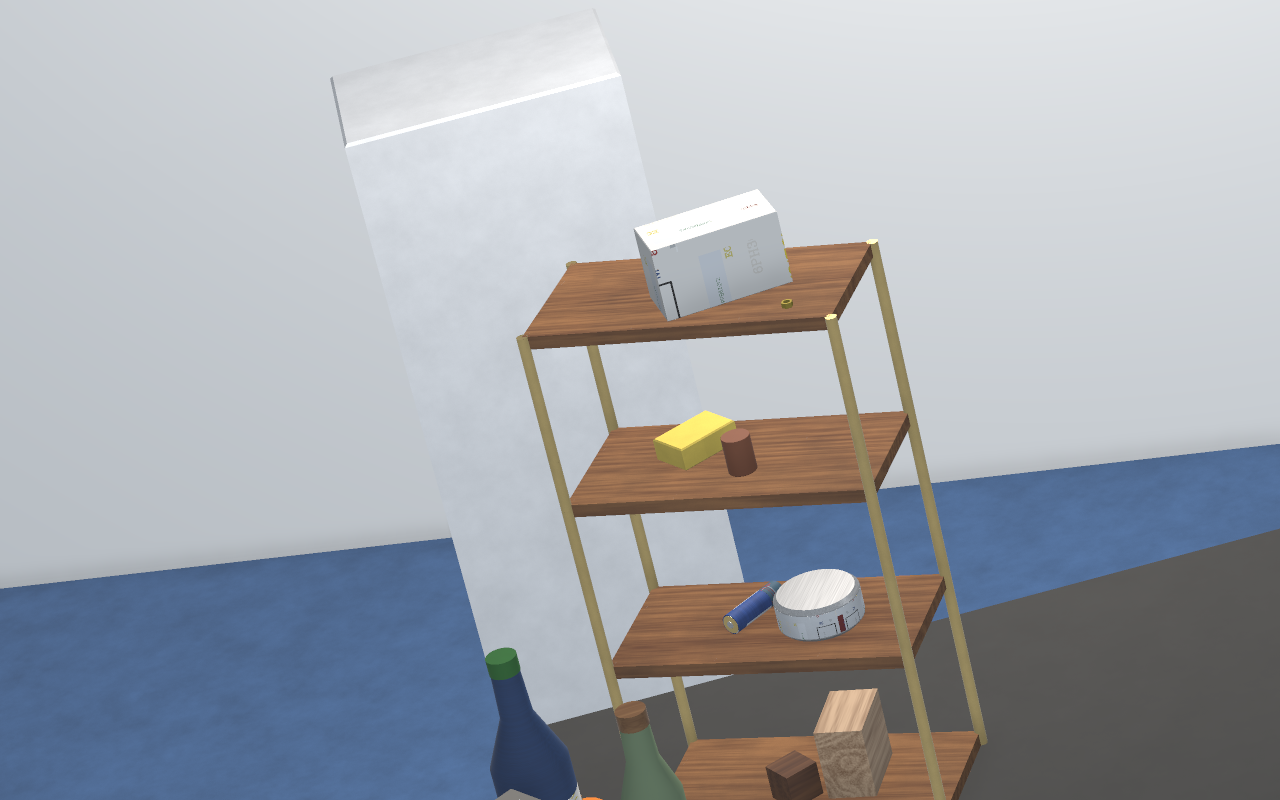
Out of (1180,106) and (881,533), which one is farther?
(1180,106)

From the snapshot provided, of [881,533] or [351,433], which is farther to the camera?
[351,433]

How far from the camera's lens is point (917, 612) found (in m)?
4.192

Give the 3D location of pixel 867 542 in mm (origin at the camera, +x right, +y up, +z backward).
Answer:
(337, -211, -6501)

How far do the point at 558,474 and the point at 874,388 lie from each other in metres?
2.469

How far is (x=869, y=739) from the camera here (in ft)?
13.946

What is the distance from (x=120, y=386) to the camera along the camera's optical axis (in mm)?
6792

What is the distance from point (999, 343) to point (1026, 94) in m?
0.406

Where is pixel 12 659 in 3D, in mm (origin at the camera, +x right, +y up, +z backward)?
(-969, -401, -6780)

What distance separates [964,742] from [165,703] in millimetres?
2457

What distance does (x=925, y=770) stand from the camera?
4.282 metres

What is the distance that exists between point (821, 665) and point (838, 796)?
17.8 centimetres

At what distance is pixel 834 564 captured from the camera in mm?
6463

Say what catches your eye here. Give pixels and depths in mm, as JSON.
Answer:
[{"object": "bottle", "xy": [525, 739], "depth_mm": 4085}]

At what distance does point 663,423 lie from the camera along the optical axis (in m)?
5.732

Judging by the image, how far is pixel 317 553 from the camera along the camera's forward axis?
6.870 meters

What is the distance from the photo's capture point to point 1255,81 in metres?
6.224
